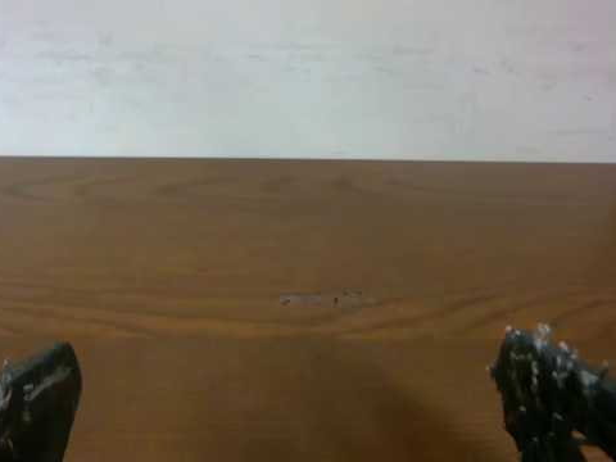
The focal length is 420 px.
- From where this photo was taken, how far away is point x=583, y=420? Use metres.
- Point x=583, y=420 sits about 0.073 m away.
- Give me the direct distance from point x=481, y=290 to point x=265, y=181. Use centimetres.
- Approximately 29.1 cm.
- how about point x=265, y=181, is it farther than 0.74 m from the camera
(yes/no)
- no
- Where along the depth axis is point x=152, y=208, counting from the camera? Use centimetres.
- Point x=152, y=208 sits about 47.2 cm away.
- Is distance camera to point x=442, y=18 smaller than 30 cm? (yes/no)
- no
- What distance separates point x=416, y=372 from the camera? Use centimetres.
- I'd say 30.4 cm.
